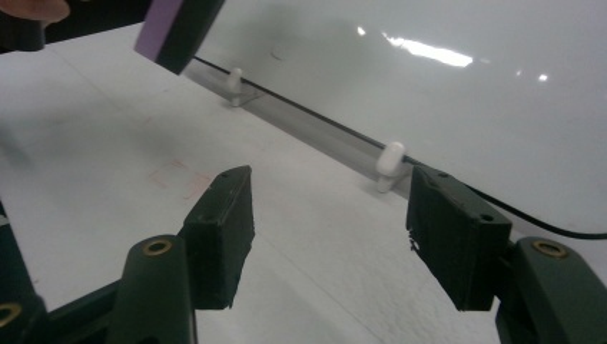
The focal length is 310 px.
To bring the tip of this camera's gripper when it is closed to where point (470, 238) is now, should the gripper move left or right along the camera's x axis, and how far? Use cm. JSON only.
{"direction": "right", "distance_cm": 2.9}

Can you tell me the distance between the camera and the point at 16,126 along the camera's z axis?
0.287 meters

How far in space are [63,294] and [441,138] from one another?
0.233 m

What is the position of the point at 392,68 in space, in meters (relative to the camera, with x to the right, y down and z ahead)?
(0.061, -0.070, 0.211)

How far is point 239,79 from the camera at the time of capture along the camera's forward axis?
28.8 cm

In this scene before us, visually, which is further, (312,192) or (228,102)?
(228,102)

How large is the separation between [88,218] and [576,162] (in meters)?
0.287

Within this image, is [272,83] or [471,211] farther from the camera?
[272,83]

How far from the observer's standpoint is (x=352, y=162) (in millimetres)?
241

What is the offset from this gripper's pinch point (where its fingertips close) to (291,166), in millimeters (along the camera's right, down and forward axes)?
(-18, -10, 126)

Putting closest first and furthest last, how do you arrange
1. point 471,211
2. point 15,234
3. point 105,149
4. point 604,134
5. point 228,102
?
1. point 471,211
2. point 604,134
3. point 15,234
4. point 105,149
5. point 228,102

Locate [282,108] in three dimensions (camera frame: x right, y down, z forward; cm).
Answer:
(-1.9, -6.1, 30.0)

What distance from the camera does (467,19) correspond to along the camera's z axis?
187 mm

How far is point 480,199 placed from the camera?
0.078 metres

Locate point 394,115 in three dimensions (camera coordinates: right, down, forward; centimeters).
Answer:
(6.1, -3.7, 20.7)

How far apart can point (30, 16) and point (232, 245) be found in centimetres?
20.8

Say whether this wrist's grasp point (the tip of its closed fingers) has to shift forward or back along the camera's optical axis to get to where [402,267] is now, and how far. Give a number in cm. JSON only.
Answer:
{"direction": "forward", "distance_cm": 6.3}

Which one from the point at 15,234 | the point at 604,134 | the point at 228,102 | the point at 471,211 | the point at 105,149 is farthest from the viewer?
the point at 228,102

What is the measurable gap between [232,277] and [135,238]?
0.480ft

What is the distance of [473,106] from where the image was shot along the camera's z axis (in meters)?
0.182

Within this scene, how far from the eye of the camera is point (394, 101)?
0.682ft

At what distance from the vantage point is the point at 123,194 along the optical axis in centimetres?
22.2

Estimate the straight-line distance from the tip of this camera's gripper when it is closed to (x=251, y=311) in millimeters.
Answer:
87

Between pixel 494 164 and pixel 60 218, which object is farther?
pixel 60 218

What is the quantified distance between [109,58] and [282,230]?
14.07 inches

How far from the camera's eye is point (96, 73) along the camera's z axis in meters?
0.364

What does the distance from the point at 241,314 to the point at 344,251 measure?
67 millimetres
